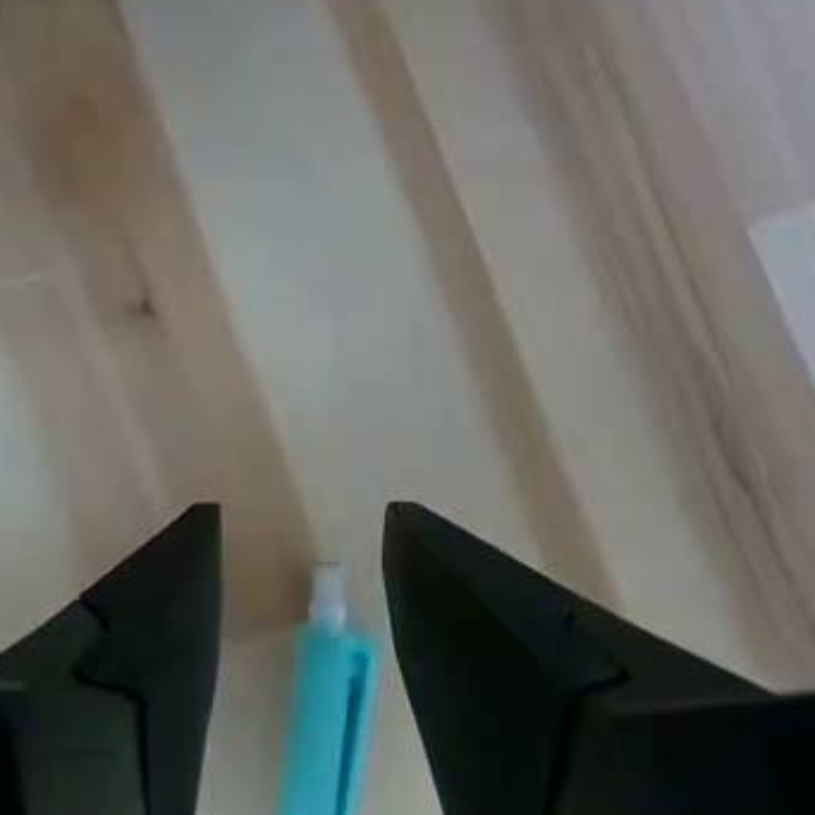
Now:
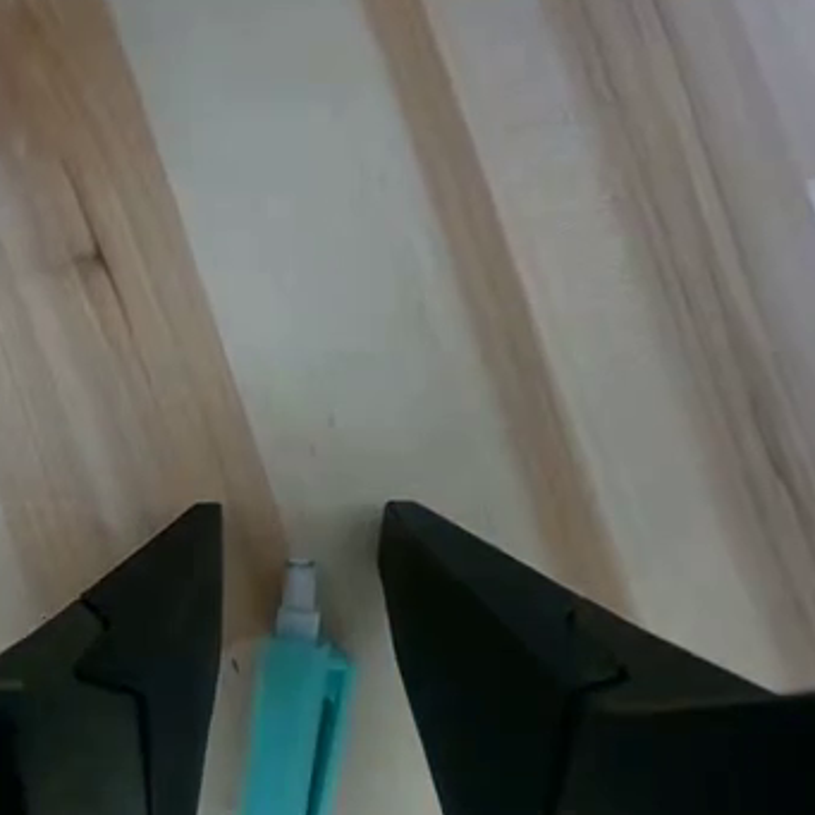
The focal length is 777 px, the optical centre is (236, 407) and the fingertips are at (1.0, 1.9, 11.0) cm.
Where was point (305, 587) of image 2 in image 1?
[333, 583]
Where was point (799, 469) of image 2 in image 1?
[752, 478]
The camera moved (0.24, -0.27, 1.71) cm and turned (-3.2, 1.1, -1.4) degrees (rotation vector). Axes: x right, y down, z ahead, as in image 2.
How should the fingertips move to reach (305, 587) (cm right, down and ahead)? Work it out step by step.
Match in image 1: (333, 583)
Lens distortion: small
With the camera's turn undone = (333, 583) rotated by (3.2, -1.1, 1.4) degrees = (313, 540)
Disparity in y = 540 - 587 = -47 px
Pixels from centre = 540 - 407 = 133 px
Depth = (focal length * move down - pixels from centre * move ahead) / disparity = (777 * (-0.27) - 133 * 1.71) / (-47) = (-209.79 - 227.43) / (-47) = -437.22 / (-47) = 9.3 cm
Right of the camera = (x - centre x) * depth / focal length = (305 - 236) * 9.3 / 777 = 0.8 cm
Down from the camera = (y - centre y) * depth / focal length = (587 - 407) * 9.3 / 777 = 2.2 cm
From the fingertips = (right, down, depth) - fingertips = (0.8, 2.2, 9.3) - (1.0, 1.9, 11.0) = (-0.2, 0.3, -1.7) cm
Between the fingers? yes
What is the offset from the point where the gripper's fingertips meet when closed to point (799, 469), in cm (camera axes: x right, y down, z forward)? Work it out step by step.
Match in image 1: (752, 478)
Lens distortion: small
With the camera's turn undone = (752, 478) rotated by (3.2, -1.1, 1.4) degrees = (727, 446)
Disparity in x = 727 - 799 = -72 px
Pixels from centre = 727 - 236 = 491 px
Depth = (focal length * move right - pixels from centre * move ahead) / disparity = (777 * 0.24 - 491 * 1.71) / (-72) = (186.48 - 839.61) / (-72) = -653.13 / (-72) = 9.1 cm
Right of the camera = (x - centre x) * depth / focal length = (799 - 236) * 9.1 / 777 = 6.6 cm
Down from the camera = (y - centre y) * depth / focal length = (469 - 407) * 9.1 / 777 = 0.7 cm
From the fingertips = (right, down, depth) - fingertips = (6.6, 0.7, 9.1) - (1.0, 1.9, 11.0) = (5.6, -1.2, -1.9) cm
Between the fingers? no
